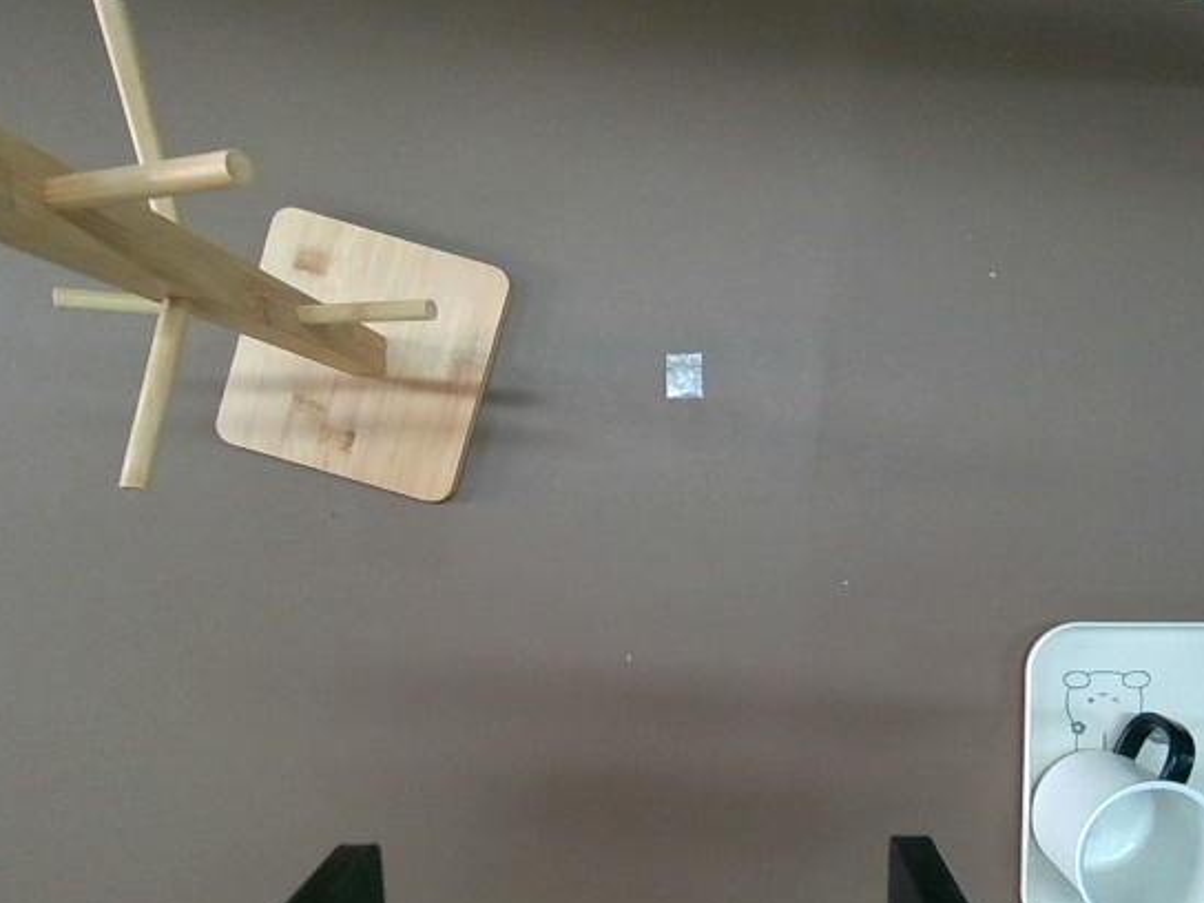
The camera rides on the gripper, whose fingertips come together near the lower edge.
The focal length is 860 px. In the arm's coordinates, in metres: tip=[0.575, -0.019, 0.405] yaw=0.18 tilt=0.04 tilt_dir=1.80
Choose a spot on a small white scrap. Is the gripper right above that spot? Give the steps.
Small white scrap: pixel (680, 366)
Where the gripper would land: (683, 597)
Gap right in the picture ≈ 0.001 m
Gap up in the picture ≈ 0.153 m
Picture right, in the arm's axes = (cos(yaw), sin(yaw)) = (cos(0.18), sin(0.18)) = (0.984, 0.179)
Picture up, in the arm's axes = (-sin(yaw), cos(yaw)) = (-0.179, 0.984)
Move = gap right × picture right + gap up × picture up = 0.001 × (0.984, 0.179) + 0.153 × (-0.179, 0.984) = (-0.026, 0.151) m
Target = tip + move = (0.575, -0.019) + (-0.026, 0.151) = (0.549, 0.132) m
Length of the move = √((-0.026)² + 0.151²) = 0.153 m
Lined up (within 0.02 m)? 0.153 ≥ 0.02, so no
